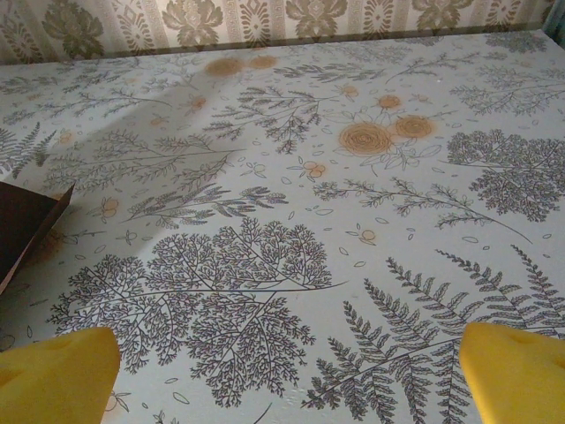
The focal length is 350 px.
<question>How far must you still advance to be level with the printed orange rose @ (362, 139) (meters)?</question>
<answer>0.197m</answer>
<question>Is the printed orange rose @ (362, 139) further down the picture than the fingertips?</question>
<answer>no</answer>
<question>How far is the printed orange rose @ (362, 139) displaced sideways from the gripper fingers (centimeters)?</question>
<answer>6.1cm right</answer>
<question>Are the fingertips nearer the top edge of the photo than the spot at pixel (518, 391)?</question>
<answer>yes</answer>
